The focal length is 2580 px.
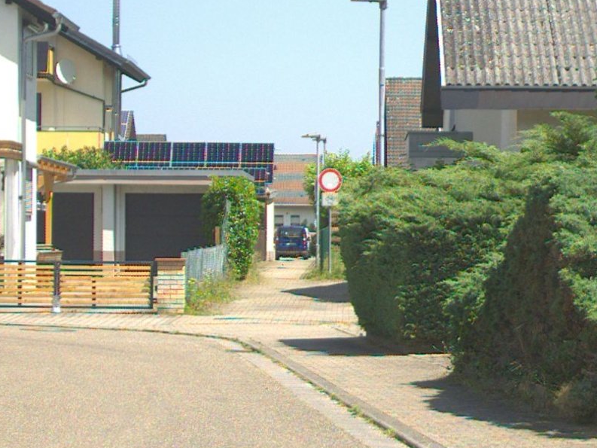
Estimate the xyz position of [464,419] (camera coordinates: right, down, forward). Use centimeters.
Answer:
(132, 155, 2048)

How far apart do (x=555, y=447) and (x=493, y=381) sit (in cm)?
612

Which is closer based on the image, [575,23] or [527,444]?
[527,444]

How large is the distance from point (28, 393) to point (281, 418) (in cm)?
300

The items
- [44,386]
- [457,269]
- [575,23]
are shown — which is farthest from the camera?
[575,23]

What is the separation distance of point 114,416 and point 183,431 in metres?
1.41

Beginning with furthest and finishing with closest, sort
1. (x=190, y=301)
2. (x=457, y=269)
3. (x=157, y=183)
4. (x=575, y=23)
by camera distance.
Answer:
(x=157, y=183), (x=575, y=23), (x=190, y=301), (x=457, y=269)

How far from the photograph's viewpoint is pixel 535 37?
4840 centimetres

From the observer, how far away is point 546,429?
19.3m

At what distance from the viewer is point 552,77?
46.9 m

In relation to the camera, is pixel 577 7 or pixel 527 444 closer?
pixel 527 444

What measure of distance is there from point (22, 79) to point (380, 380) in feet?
87.2

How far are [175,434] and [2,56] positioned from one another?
1287 inches

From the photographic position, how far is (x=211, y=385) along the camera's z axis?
79.6 feet

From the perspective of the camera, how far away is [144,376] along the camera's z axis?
25.1 meters

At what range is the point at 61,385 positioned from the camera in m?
23.6

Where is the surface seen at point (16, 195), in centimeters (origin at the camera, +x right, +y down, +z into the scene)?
(-554, -56, 5093)

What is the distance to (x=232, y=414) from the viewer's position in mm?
20506

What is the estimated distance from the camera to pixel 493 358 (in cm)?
2493

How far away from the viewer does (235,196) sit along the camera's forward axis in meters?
61.0

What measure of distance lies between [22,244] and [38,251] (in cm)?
37

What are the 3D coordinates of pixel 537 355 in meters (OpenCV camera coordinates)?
(2.09, 1.14, 22.44)
